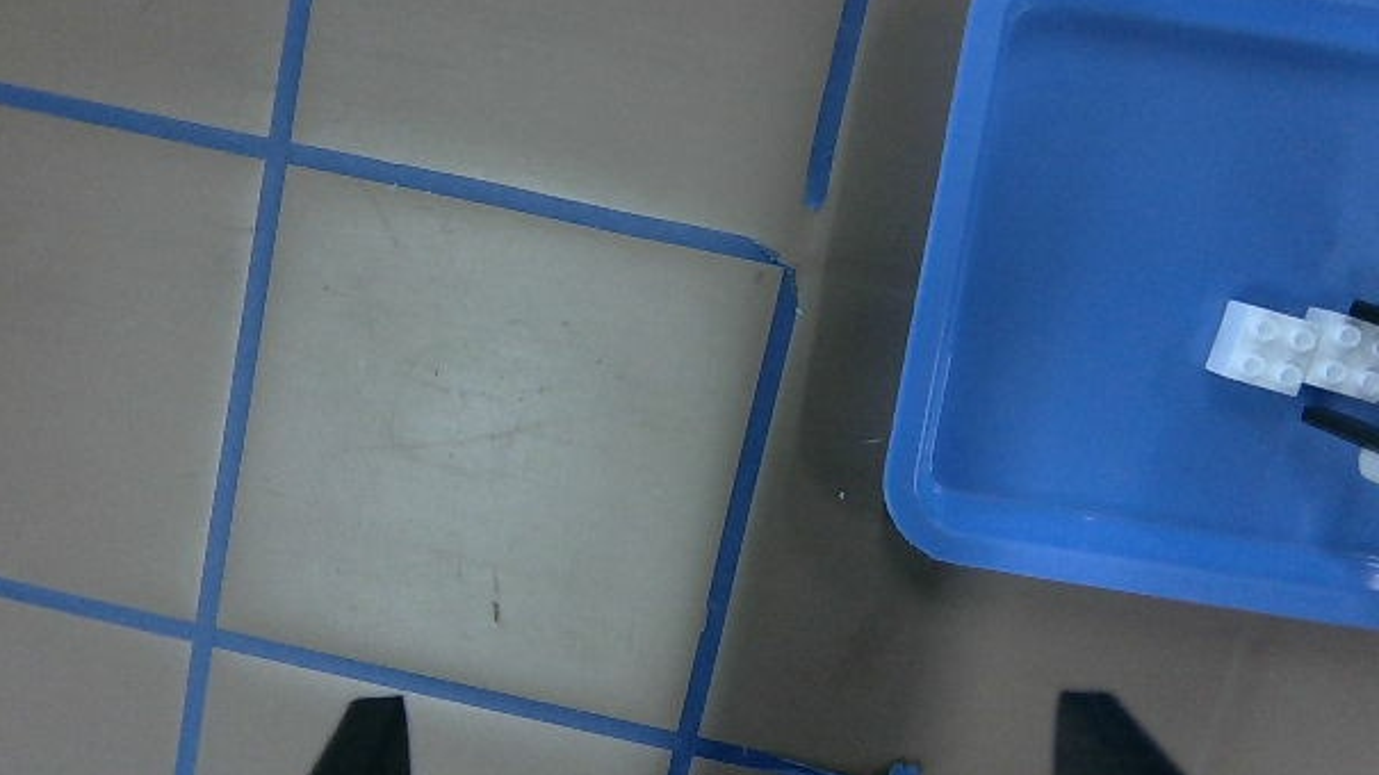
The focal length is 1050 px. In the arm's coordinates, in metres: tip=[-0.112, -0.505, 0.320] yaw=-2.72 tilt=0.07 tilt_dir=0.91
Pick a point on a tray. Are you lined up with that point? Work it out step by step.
Tray: pixel (947, 502)
Going straight down, the gripper lands at: (727, 352)
Error right in the image ~ 0.098 m
Error up in the image ~ -0.067 m
Image right, in the arm's axes = (cos(yaw), sin(yaw)) = (cos(-2.72), sin(-2.72)) = (-0.912, -0.409)
Image up, in the arm's axes = (-sin(yaw), cos(yaw)) = (0.409, -0.912)
Move = error right * image right + error up * image up = 0.098 * (-0.912, -0.409) + (-0.067) * (0.409, -0.912) = (-0.117, 0.021) m
Target = tip + move = (-0.112, -0.505) + (-0.117, 0.021) = (-0.229, -0.484) m
Length of the move = sqrt((-0.117)**2 + 0.021**2) = 0.119 m
Lined up (within 0.02 m)? 0.119 >= 0.02, so no
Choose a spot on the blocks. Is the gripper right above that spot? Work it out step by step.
Blocks: pixel (1302, 354)
Going straight down, the gripper lands at: (727, 352)
Error right in the image ~ 0.242 m
Error up in the image ~ 0.003 m
Image right, in the arm's axes = (cos(yaw), sin(yaw)) = (cos(-2.72), sin(-2.72)) = (-0.912, -0.409)
Image up, in the arm's axes = (-sin(yaw), cos(yaw)) = (0.409, -0.912)
Move = error right * image right + error up * image up = 0.242 * (-0.912, -0.409) + 0.003 * (0.409, -0.912) = (-0.219, -0.102) m
Target = tip + move = (-0.112, -0.505) + (-0.219, -0.102) = (-0.331, -0.607) m
Length of the move = sqrt((-0.219)**2 + (-0.102)**2) = 0.242 m
Lined up (within 0.02 m)? 0.242 >= 0.02, so no
